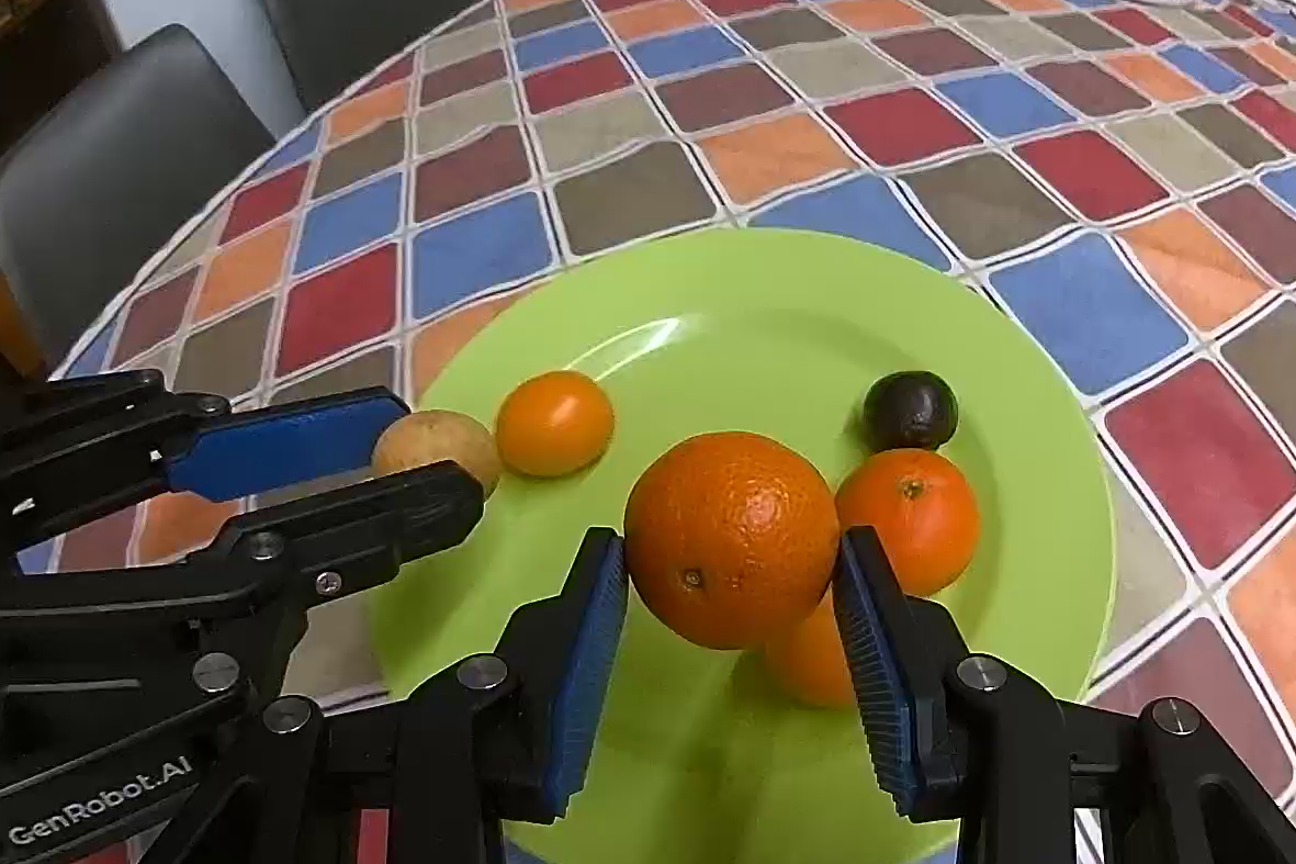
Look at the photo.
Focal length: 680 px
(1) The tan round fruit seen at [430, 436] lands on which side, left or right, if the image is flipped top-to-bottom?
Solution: left
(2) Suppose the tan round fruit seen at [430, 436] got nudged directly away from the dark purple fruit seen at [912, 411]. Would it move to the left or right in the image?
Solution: left
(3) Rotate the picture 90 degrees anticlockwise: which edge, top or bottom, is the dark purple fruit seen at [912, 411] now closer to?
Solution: top
